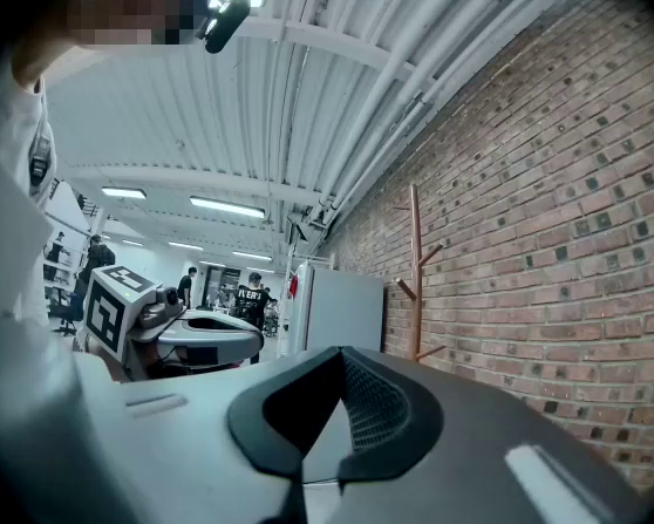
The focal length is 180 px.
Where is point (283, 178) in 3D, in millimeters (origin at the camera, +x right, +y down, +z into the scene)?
(-660, -1220, 2458)

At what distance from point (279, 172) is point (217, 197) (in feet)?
5.268

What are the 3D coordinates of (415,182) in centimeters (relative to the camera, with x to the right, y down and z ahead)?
(59.1, -54.9, 105.4)

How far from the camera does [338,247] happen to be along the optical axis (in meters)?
2.691

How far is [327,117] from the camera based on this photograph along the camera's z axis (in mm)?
1457

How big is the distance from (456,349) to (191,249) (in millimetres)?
6094

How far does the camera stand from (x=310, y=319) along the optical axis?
0.963 m

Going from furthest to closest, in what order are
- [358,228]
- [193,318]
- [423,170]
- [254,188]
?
[254,188] > [358,228] > [423,170] > [193,318]

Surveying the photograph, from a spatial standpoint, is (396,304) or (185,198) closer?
(396,304)

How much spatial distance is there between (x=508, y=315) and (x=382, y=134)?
1.371 metres

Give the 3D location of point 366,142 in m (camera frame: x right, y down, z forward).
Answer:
(0.305, -0.992, 1.278)

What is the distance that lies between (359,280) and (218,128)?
2.255 m

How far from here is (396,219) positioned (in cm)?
122.9

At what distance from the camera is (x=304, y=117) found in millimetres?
1484

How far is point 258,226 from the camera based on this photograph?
3.989m

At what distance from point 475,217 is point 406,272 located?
52.9 cm

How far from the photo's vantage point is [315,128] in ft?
5.237

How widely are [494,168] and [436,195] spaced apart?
1.172ft

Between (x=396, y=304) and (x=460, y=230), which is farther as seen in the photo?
(x=396, y=304)

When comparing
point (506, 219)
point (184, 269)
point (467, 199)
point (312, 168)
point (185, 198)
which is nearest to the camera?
point (506, 219)

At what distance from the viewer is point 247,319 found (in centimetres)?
262.4

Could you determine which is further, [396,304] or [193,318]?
[396,304]

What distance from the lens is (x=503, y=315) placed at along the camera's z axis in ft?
1.402
